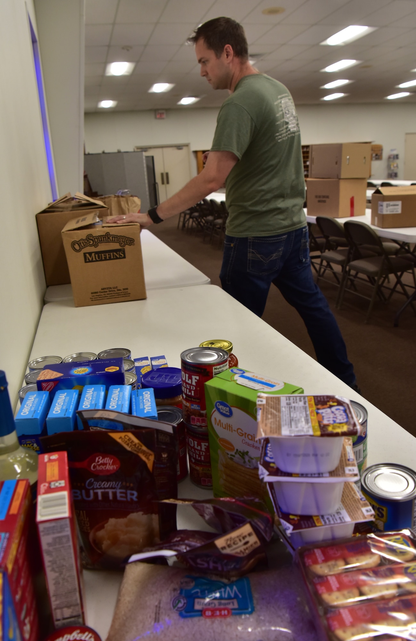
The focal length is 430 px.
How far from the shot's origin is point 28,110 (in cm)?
201

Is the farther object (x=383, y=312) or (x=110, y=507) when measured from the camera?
(x=383, y=312)

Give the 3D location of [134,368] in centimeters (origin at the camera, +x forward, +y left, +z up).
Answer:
(88, 15, -10)

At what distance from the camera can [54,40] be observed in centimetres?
307

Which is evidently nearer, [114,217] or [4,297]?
[4,297]

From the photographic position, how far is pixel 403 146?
14.6m

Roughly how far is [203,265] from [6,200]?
5.12m

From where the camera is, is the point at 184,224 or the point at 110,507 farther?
the point at 184,224

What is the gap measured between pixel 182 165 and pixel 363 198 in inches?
423

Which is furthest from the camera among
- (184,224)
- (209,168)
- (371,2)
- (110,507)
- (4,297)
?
(184,224)

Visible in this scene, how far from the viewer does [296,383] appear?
0.98 m

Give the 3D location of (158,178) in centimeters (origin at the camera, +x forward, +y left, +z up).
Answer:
(1366, 158, 449)

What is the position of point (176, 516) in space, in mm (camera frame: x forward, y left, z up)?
(591, 43, -269)

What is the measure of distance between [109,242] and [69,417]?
43.1 inches

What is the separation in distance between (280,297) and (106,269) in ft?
10.1

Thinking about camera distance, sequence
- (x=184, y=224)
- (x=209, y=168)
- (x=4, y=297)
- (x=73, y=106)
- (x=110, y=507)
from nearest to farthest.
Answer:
(x=110, y=507) < (x=4, y=297) < (x=209, y=168) < (x=73, y=106) < (x=184, y=224)

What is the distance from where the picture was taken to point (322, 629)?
0.42 metres

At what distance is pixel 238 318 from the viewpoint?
1428 millimetres

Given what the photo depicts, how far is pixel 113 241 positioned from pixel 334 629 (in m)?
1.39

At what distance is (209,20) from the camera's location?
181 centimetres

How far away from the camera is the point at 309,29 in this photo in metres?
6.20

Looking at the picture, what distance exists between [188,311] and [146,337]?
26 centimetres

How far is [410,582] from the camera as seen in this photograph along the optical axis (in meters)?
0.45
